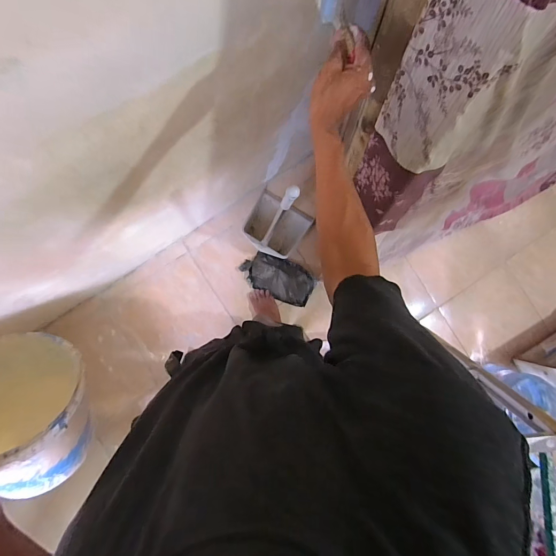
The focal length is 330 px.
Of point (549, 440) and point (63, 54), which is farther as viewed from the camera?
point (549, 440)

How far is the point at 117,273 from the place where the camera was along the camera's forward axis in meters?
1.256

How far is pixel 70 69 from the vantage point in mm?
425

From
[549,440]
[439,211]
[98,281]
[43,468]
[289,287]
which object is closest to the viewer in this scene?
[43,468]

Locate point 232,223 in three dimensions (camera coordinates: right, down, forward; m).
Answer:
(-0.190, -0.228, 1.387)

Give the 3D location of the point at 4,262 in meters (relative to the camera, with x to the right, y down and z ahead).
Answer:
(-0.589, -0.034, 0.719)

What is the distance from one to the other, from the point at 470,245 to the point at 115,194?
136.9 centimetres

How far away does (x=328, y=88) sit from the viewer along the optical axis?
1.546ft

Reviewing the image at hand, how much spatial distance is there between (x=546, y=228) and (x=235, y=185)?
1.356 meters

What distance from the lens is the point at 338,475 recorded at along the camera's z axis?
0.194 metres

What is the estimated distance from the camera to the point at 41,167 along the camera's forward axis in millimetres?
549

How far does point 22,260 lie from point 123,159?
1.156 feet

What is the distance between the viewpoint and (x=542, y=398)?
1201 millimetres

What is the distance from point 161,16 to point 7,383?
62.2cm

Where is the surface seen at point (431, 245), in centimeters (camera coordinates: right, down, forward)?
(64.5, -13.6, 140.1)

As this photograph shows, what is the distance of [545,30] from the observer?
39.3 centimetres

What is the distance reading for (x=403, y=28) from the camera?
0.503 metres

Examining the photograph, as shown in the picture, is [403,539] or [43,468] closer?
[403,539]

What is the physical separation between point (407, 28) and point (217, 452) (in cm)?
60.8

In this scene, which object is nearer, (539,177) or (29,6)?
(29,6)

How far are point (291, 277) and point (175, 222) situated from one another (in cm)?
50.1

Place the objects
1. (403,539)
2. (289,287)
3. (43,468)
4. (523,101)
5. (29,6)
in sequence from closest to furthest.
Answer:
1. (403,539)
2. (29,6)
3. (43,468)
4. (523,101)
5. (289,287)

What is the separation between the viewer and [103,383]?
1.298m
